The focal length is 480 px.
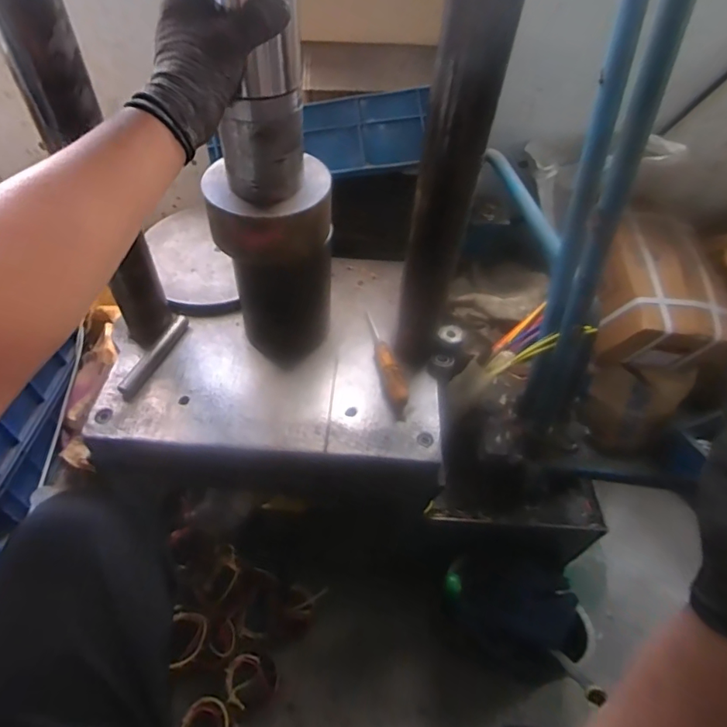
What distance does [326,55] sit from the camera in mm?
740

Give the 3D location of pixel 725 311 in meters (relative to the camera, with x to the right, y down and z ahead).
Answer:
(0.684, -0.104, 0.928)

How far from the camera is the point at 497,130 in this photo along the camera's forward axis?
1035 mm

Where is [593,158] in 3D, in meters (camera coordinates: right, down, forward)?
(0.246, -0.223, 0.506)

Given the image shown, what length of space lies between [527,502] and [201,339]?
531mm

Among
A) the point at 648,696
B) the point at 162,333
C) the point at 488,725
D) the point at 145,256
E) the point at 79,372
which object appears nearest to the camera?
the point at 648,696

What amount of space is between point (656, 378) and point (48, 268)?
100.5 centimetres

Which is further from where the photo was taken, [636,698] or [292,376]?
[292,376]

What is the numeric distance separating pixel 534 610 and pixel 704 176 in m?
0.964

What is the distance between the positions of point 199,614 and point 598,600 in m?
0.728

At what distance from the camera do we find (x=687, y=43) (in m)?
0.894

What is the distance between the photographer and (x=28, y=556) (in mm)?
496

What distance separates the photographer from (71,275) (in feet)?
0.953

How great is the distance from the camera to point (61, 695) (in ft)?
1.451

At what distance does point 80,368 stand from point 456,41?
99.1 centimetres

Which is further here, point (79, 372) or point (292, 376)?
point (79, 372)

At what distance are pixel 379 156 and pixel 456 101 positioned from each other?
0.362 metres

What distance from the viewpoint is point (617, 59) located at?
17.91 inches

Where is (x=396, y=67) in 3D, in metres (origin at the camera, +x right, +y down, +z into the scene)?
(0.054, -0.493, 0.754)

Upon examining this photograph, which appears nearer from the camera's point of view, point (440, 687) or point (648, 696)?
point (648, 696)

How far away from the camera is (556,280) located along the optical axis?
605 millimetres

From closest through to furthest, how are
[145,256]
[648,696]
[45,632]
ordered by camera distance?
[648,696], [45,632], [145,256]

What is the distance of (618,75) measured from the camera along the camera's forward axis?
463mm
